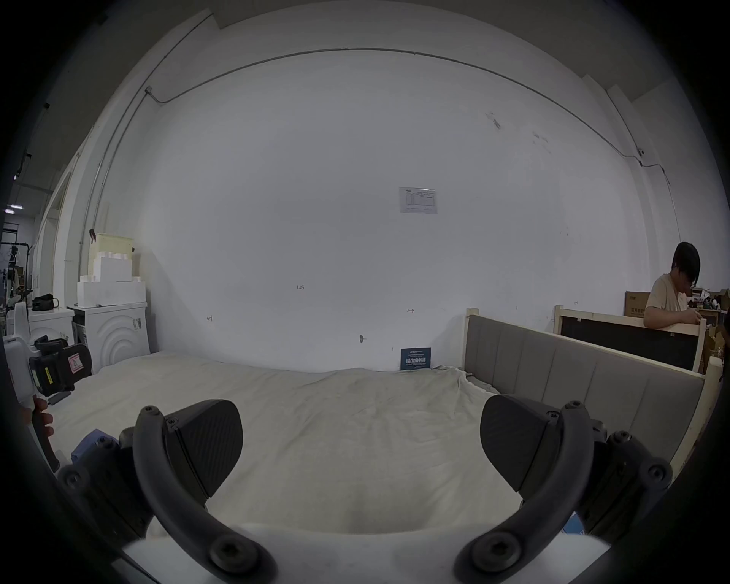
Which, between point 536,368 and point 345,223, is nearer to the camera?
point 536,368

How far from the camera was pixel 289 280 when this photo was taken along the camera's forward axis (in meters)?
1.159

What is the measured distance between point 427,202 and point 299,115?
108.2 centimetres

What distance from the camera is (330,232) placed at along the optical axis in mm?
1158

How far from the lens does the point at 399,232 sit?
1166 millimetres

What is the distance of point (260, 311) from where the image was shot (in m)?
1.158

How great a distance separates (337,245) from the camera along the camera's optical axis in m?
1.161

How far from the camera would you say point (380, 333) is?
117.6 cm

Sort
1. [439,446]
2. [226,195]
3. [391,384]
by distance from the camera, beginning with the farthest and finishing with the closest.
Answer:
1. [226,195]
2. [391,384]
3. [439,446]

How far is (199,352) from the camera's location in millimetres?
1149

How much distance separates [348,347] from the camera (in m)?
1.172

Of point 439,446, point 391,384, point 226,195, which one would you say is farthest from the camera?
point 226,195

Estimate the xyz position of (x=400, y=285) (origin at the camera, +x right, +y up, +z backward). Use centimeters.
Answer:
(19.0, 4.0, -117.3)

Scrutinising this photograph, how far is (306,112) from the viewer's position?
1.123 meters

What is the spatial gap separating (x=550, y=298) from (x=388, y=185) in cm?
139.2

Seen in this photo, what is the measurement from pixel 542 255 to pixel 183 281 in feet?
8.274

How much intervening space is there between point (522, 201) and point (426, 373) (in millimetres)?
1329

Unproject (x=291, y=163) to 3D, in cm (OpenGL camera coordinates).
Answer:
(-46.2, 80.0, -113.8)

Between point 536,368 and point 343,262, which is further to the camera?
point 343,262

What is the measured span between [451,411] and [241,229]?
141.7cm

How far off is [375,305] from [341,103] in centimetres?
140.7

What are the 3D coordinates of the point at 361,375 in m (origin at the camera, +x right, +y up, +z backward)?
(-0.021, -0.423, -1.051)

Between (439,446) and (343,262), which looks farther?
(343,262)
